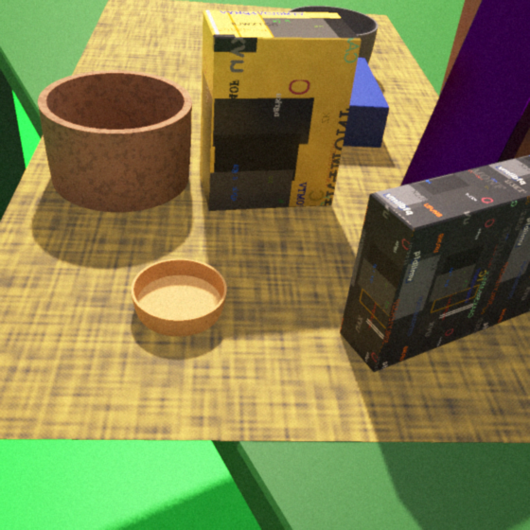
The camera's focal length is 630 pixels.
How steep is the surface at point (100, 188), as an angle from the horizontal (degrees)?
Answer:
88
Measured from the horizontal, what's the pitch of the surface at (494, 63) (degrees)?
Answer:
73
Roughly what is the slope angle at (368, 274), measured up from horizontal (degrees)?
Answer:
90
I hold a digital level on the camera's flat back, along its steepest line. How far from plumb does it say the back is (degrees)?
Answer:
38
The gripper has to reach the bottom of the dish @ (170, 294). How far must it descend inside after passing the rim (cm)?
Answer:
1.0
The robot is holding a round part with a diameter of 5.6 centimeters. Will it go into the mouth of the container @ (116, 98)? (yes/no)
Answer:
yes
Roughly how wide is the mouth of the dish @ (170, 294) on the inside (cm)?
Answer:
4.9
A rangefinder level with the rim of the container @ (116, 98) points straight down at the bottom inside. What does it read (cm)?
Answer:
5.4
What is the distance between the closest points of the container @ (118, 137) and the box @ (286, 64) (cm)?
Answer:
0.6
